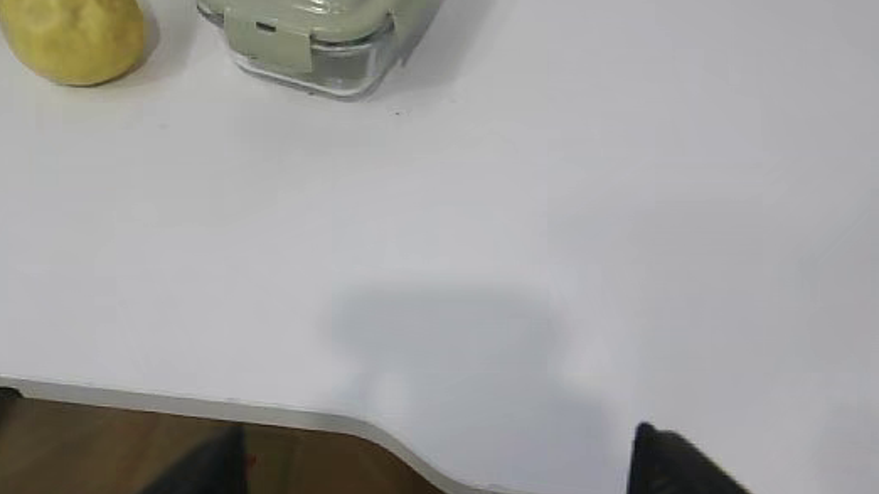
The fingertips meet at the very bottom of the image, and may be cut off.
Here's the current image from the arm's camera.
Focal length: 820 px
sideways and up-down TCP shift to the lunch box near 325,5 = left by 4.5 cm, up by 4.4 cm
L/R offset from the fingertips to the curved cut-out near 425,456 = left by 0.1 cm
the curved cut-out near 425,456 z-depth = 32.8 cm
